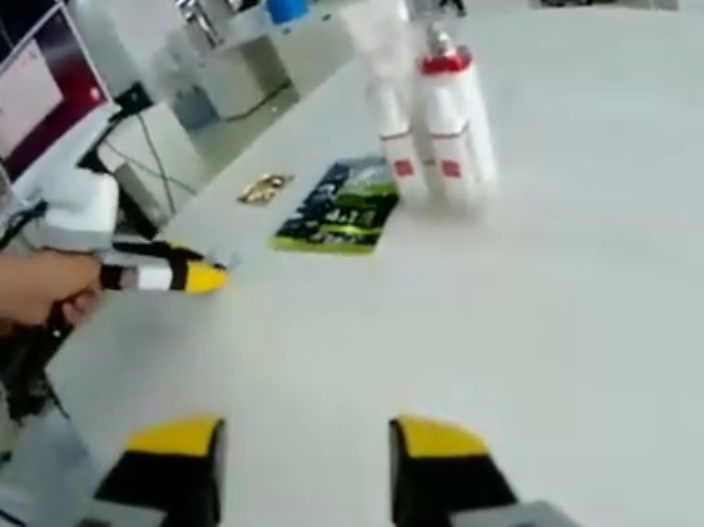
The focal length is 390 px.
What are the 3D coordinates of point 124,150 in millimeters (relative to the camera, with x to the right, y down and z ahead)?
(-1233, -625, 1762)

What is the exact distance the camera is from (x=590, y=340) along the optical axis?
204 mm

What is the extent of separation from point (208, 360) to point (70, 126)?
55.2 cm

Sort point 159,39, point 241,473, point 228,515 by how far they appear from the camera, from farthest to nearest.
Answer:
point 159,39
point 241,473
point 228,515

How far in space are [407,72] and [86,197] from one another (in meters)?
0.28

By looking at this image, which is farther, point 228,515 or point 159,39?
point 159,39

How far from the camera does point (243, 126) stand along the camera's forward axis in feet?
11.80

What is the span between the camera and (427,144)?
30.1cm

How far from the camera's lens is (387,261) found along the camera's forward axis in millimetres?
318

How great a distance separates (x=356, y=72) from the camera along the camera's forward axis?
75.2 centimetres

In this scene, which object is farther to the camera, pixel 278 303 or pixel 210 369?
pixel 278 303

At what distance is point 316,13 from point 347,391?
3.22m

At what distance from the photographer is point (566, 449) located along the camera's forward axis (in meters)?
0.17

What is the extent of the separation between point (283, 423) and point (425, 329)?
4.60 inches

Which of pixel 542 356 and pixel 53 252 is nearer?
pixel 542 356

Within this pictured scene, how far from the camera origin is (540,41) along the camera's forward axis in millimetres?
567

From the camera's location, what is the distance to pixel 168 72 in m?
3.92

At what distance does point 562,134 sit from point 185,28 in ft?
14.47

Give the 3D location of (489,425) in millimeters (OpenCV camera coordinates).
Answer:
(81, 92, 195)

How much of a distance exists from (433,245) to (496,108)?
250 millimetres

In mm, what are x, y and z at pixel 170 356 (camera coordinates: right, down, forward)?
(-170, 91, 326)

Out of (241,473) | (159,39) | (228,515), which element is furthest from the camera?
(159,39)

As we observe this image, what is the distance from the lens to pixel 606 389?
0.18 m
